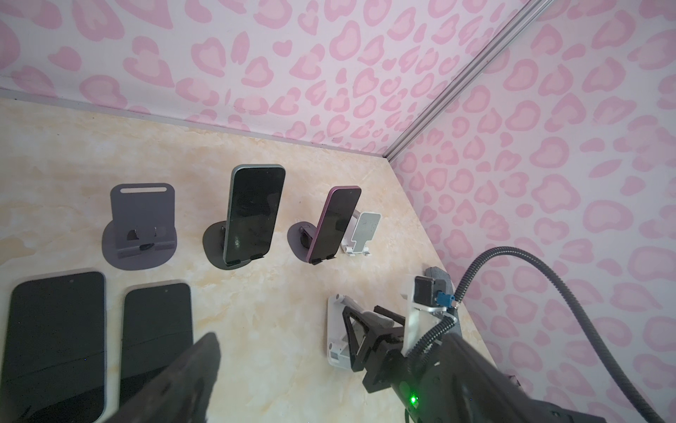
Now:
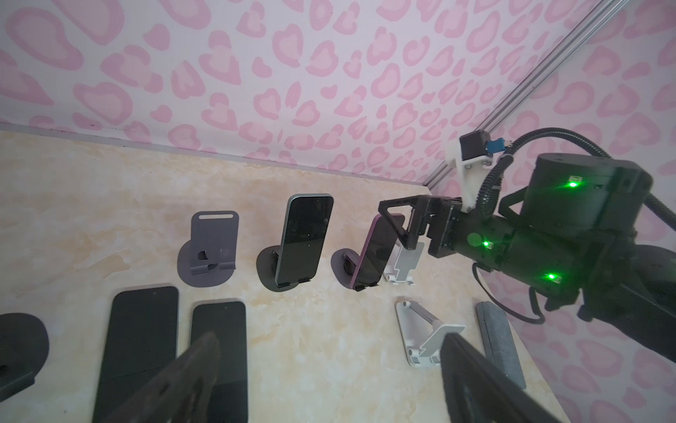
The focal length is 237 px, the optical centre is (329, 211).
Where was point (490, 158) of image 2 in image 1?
moved
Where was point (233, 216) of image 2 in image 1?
[167, 189]
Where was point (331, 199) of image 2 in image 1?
[282, 170]
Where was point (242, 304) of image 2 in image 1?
[186, 285]
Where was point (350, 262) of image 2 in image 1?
[307, 235]
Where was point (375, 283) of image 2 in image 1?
[332, 256]
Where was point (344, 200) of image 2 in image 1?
[301, 171]
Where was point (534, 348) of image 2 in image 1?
[471, 304]
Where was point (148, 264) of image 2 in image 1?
[61, 247]
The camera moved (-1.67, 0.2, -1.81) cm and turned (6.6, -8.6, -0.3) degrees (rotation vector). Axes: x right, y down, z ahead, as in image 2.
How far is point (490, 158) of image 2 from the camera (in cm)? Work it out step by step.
Match in image 1: it moved, so can't triangulate
Estimated depth: about 27.7 cm
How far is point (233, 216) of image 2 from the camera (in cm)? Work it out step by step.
Match in image 1: (167, 189)
Lens distortion: small
Without the rotation = (167, 189) rotated by (-6.6, 8.6, 0.3) degrees = (215, 216)
Disparity in x = 215 - 233 = -18 px
Pixels from centre = 215 - 329 = -114 px
Depth = (focal length * move right - pixels from centre * move ahead) / disparity = (237 * (-1.67) - (-114) * (-1.81)) / (-18) = (-395.79 - 206.34) / (-18) = -602.13 / (-18) = 33.5 cm
